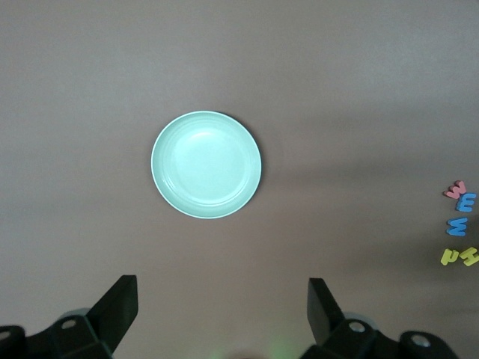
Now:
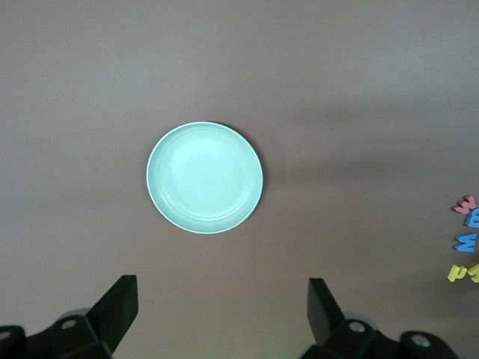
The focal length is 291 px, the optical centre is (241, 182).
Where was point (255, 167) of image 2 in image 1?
[254, 154]
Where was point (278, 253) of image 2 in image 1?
[276, 238]
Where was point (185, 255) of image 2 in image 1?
[188, 240]
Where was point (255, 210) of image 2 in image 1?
[254, 196]
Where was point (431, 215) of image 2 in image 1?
[423, 199]
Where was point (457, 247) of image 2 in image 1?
[449, 232]
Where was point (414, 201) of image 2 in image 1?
[406, 186]
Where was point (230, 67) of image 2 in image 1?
[230, 59]
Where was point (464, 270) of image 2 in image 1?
[456, 253]
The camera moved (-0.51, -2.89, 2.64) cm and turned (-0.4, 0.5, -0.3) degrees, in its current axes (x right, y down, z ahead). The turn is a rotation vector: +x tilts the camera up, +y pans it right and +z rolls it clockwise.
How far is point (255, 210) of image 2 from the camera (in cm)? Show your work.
Match in image 1: (254, 196)
Lens distortion: small
Without the rotation = (254, 196) rotated by (0.4, -0.5, 0.3) degrees = (251, 194)
Shift in y = 194 - 210 = -16 px
Pixels from centre = 194 - 182 = 12 px
Depth = (focal length × move down - pixels from centre × move ahead) / shift = (291 × (-2.89) - 12 × 2.64) / (-16) = (-840.99 - 31.68) / (-16) = -872.67 / (-16) = 54.5 cm
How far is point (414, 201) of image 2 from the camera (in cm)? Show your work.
Match in image 1: (406, 186)
Lens distortion: small
Without the rotation = (406, 186) rotated by (0.4, -0.5, 0.3) degrees = (403, 185)
Shift in y = 185 - 201 = -16 px
Pixels from centre = 185 - 182 = 3 px
Depth = (focal length × move down - pixels from centre × move ahead) / shift = (291 × (-2.89) - 3 × 2.64) / (-16) = (-840.99 - 7.92) / (-16) = -848.91 / (-16) = 53.1 cm
